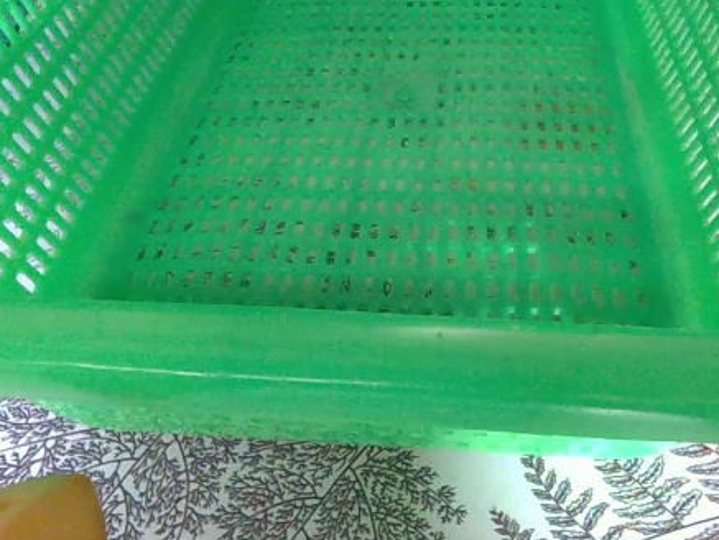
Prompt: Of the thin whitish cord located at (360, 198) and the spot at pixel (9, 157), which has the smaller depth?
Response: not in this picture

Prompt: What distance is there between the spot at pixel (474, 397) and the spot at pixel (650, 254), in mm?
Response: ~149mm

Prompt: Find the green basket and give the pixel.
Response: (377, 376)

